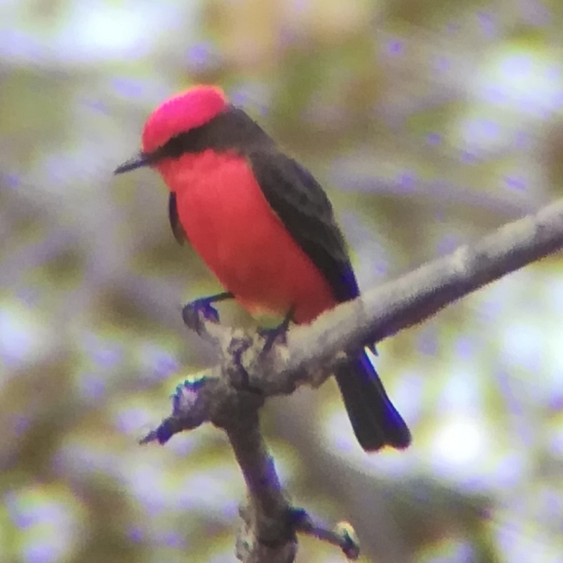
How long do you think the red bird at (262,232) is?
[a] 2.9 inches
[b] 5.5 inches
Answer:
b
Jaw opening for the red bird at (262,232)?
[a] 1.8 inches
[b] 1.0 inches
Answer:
a
